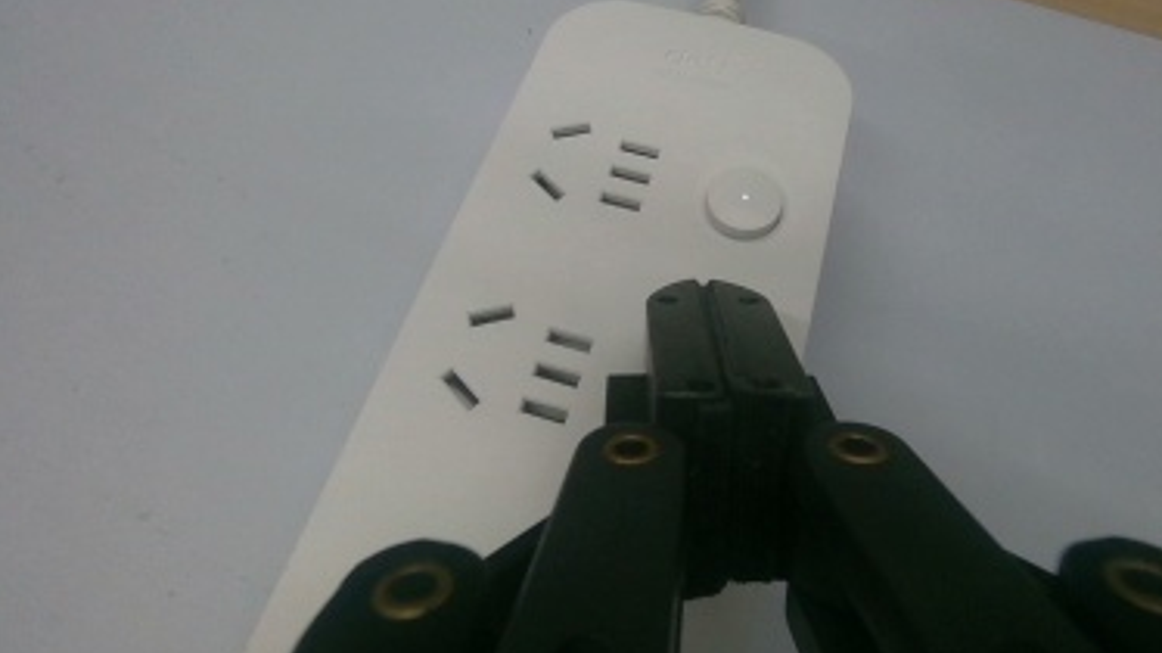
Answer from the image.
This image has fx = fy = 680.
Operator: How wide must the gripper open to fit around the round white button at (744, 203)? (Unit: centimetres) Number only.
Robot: 1.5
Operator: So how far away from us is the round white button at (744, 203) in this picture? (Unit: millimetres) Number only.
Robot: 125
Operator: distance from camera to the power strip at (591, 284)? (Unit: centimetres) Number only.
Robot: 11.7
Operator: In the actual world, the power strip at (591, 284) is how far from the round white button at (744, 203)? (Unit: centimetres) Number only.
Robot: 3.2
